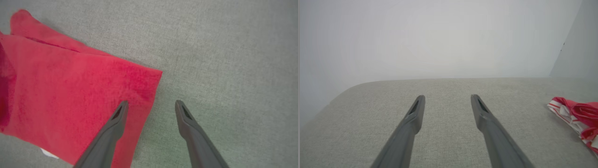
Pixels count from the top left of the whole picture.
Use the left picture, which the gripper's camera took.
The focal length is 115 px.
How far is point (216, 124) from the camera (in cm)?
13.8
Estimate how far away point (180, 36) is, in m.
0.163
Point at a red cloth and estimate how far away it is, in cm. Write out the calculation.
Position in the image: (70, 97)
Endpoints: (42, 148), (88, 46)
Span in the image = √((88 − 42)² + (148 − 46)²) = 112 px
Actual span ≈ 13.2 cm
Depth = focal length × actual span / span in the image = 115 × 13.2 / 112 = 13.6 cm
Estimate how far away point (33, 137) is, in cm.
12.4
